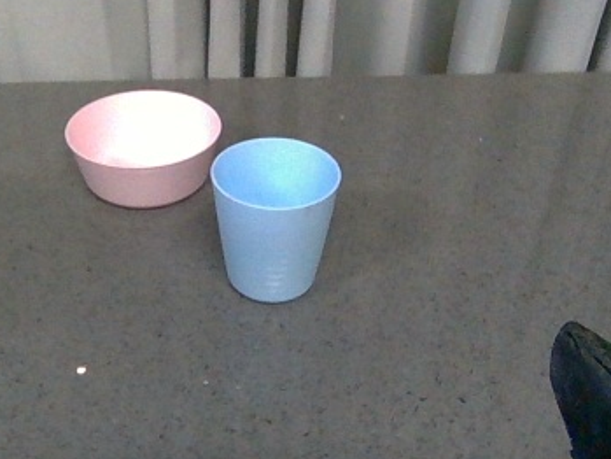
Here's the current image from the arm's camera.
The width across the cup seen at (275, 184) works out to 6.6 cm.
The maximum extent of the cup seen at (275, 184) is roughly 10.3 cm.
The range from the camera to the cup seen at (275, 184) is 45.5 cm.
